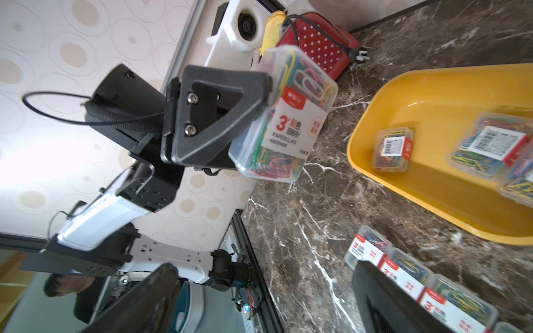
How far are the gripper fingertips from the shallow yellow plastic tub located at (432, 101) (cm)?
The shallow yellow plastic tub located at (432, 101) is 37 centimeters away.
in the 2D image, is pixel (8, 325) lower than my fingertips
Yes.
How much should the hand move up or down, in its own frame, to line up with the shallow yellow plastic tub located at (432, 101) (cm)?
The gripper's vertical error to the shallow yellow plastic tub located at (432, 101), expressed in its own frame, is 4 centimeters up.
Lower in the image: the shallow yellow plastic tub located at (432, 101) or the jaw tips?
In the image, the jaw tips appear lower than the shallow yellow plastic tub located at (432, 101).
